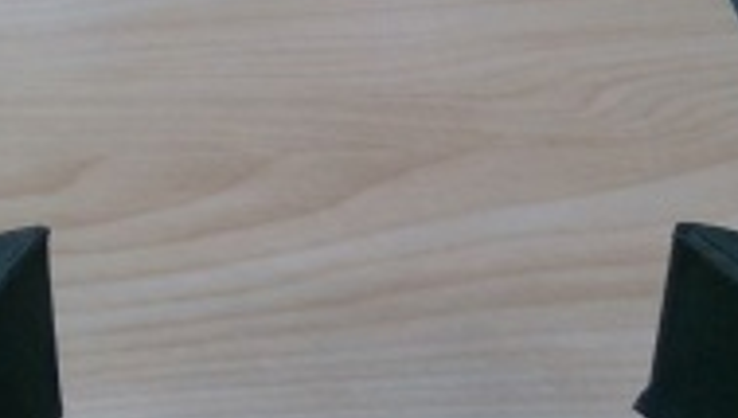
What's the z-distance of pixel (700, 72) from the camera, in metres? 0.269 metres
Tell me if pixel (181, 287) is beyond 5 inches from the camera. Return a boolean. True
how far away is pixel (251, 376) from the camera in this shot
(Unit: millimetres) 202 millimetres
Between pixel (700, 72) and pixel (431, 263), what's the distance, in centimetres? 11.1 centimetres
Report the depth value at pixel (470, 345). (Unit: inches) 8.2 inches
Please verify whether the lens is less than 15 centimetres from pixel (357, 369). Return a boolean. False
